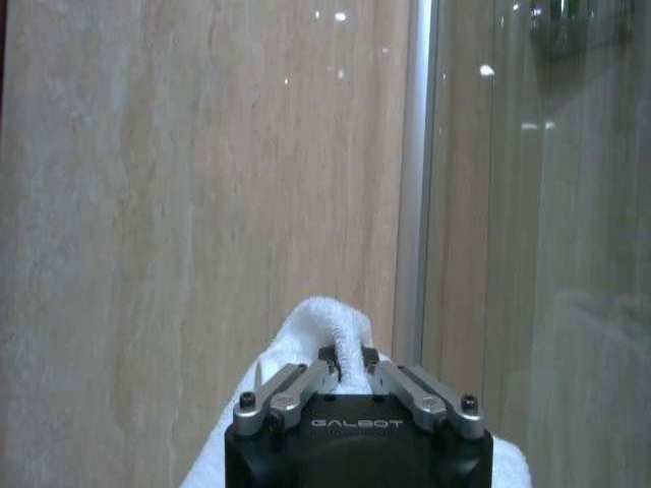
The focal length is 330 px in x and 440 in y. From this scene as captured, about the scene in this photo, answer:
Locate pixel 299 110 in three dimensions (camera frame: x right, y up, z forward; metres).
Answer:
(-0.034, 0.130, 0.405)

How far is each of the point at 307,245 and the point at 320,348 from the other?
23.9cm

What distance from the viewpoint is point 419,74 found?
1.766 ft

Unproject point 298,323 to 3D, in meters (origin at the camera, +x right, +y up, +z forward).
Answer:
(-0.017, -0.033, 0.195)

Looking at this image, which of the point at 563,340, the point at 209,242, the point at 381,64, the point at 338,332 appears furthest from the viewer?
the point at 381,64

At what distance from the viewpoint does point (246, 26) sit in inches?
14.04

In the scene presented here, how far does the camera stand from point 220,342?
34.3 centimetres

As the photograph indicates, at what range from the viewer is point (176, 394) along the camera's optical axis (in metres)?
0.315

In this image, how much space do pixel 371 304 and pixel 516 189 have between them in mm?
236

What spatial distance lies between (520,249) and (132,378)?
467 mm

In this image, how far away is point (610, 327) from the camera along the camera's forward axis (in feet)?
1.215

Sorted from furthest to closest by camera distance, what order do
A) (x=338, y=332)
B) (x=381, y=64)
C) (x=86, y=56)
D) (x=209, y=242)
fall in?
(x=381, y=64)
(x=209, y=242)
(x=86, y=56)
(x=338, y=332)

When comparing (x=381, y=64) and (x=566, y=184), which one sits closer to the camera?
(x=566, y=184)

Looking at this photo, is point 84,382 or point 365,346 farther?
point 84,382

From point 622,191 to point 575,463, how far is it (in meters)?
0.244

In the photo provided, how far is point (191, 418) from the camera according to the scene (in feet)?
1.066

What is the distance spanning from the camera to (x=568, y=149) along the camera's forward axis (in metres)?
0.409

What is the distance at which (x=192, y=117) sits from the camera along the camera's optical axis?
32.0 centimetres

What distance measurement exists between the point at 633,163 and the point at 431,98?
269 millimetres

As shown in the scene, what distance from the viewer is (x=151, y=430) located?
300mm

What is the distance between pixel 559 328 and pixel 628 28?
273 millimetres

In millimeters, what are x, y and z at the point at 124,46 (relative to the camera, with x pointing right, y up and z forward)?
(-175, 133, 282)

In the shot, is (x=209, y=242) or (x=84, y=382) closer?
(x=84, y=382)
